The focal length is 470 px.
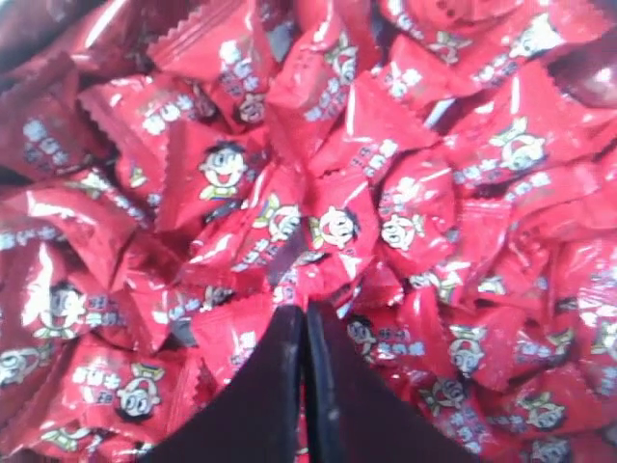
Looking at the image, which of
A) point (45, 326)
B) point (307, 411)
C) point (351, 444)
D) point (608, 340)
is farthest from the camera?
point (608, 340)

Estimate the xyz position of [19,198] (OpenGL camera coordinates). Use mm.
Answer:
(-70, 3, -117)

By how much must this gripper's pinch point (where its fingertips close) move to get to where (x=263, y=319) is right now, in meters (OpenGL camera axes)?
(-0.012, 0.000, -0.019)

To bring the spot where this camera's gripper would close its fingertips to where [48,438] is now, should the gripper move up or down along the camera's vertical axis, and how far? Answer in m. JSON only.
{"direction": "down", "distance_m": 0.034}

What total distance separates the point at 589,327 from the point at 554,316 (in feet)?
0.034

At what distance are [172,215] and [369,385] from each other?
7.0cm

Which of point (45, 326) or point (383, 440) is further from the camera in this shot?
point (45, 326)

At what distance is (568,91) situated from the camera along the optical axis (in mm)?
150

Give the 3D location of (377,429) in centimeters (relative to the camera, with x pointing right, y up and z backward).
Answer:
(1.0, -3.0, -6.6)

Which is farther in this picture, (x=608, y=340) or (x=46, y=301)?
(x=608, y=340)

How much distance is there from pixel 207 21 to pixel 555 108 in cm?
9.8

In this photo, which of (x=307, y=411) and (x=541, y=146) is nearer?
(x=307, y=411)

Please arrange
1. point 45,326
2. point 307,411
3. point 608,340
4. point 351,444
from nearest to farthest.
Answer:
point 351,444 → point 307,411 → point 45,326 → point 608,340

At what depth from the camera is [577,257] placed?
0.506 feet

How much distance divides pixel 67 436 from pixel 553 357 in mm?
152

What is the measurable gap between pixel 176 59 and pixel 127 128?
22mm

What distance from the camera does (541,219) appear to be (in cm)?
14.4

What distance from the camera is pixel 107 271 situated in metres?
0.120

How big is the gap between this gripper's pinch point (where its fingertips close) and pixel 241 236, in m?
0.033

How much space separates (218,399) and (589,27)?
0.432 feet

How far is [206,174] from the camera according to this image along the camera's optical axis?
4.95 inches

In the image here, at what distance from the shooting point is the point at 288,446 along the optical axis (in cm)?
6.2

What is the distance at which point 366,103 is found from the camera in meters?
0.135

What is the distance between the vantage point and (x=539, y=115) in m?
0.136

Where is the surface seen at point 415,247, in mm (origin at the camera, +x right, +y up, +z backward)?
(33, -11, -144)

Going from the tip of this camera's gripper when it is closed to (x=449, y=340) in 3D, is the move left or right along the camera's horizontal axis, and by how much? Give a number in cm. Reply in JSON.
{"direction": "right", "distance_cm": 4.6}

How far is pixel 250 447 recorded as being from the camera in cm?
6.1
